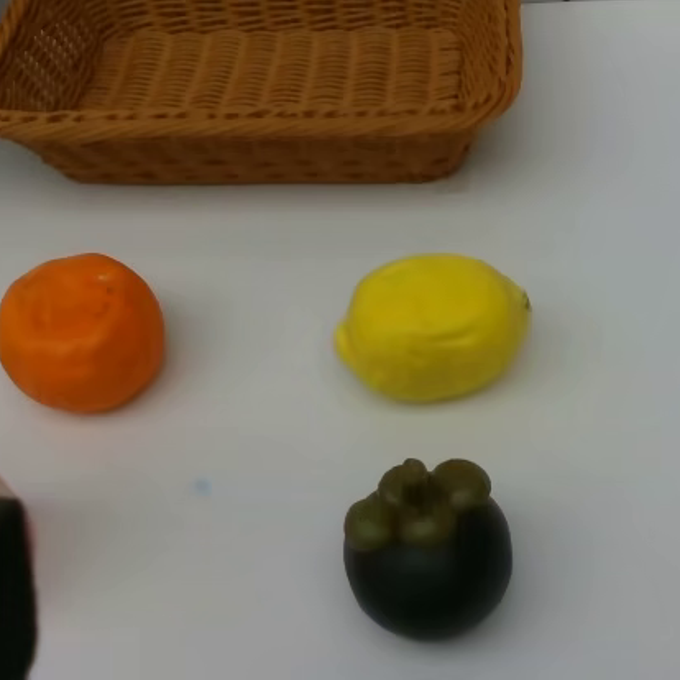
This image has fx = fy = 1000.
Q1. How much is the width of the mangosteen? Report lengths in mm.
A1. 61

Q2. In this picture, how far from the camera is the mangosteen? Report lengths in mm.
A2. 356

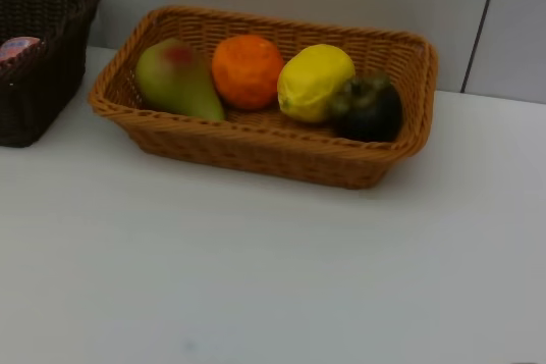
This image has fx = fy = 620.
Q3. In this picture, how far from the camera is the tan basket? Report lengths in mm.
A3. 523

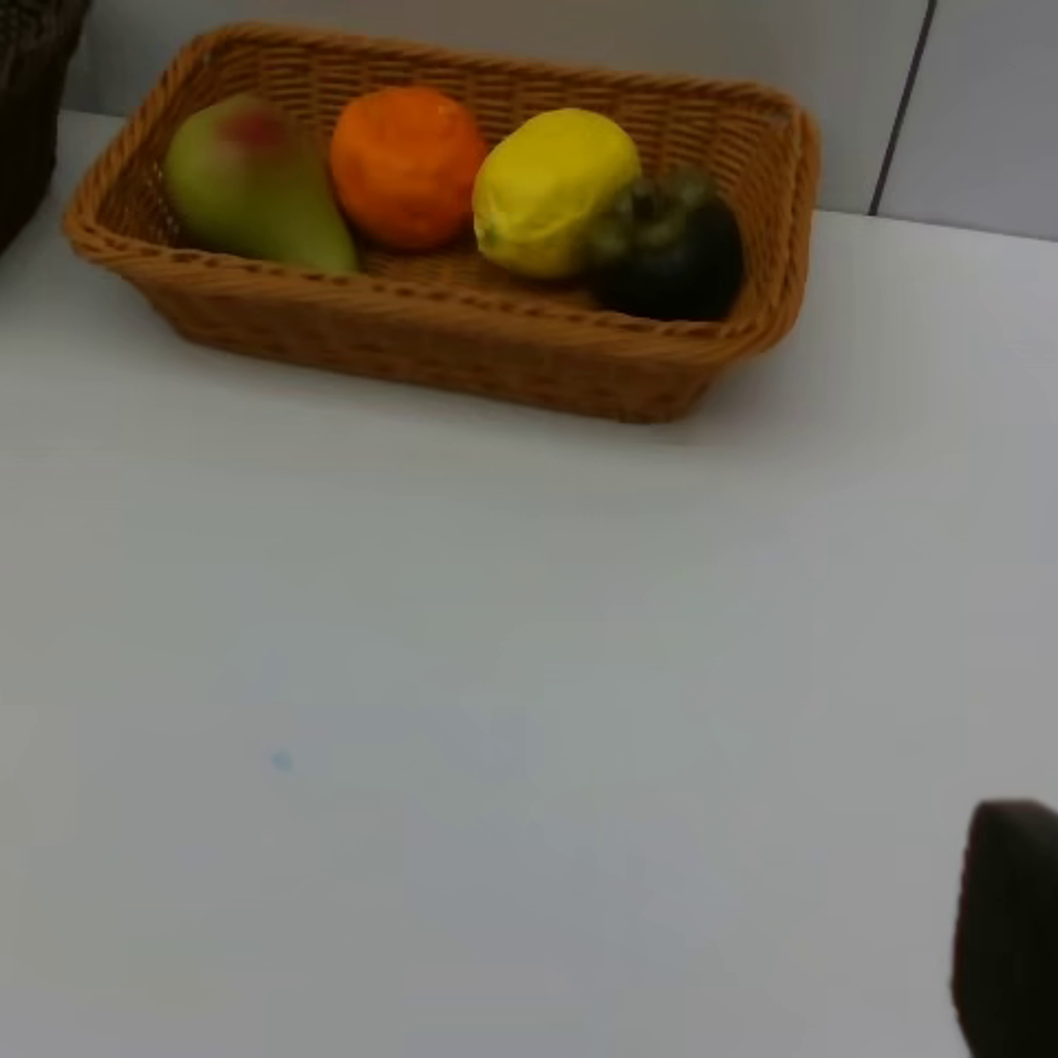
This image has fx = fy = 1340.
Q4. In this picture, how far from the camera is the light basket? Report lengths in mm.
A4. 534

